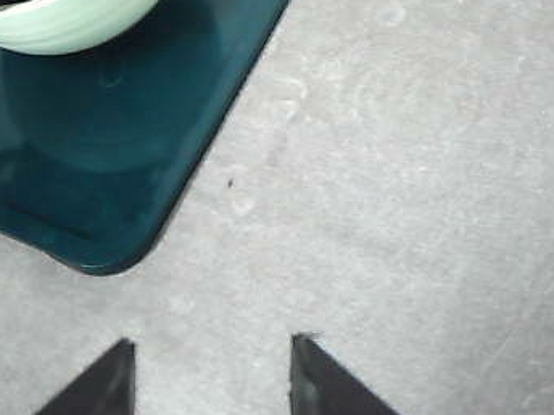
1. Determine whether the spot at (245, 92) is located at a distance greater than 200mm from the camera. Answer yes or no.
Yes.
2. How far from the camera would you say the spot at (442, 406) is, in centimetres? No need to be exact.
Close to 28cm.
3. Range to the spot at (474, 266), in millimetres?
It's about 298mm away.
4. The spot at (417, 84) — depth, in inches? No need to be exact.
Somewhere near 13in.
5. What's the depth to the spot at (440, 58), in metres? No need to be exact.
Looks like 0.34m.
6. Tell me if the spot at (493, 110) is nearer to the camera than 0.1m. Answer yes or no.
No.
